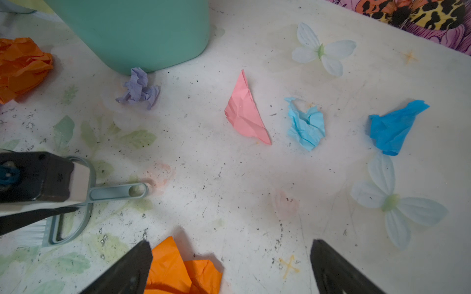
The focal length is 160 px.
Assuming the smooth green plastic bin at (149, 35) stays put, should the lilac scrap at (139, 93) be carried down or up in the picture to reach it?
Up.

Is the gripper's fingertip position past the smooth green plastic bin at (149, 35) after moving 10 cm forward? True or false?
False.

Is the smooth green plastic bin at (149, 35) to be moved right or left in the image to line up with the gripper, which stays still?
Right.

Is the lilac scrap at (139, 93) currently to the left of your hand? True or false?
True.

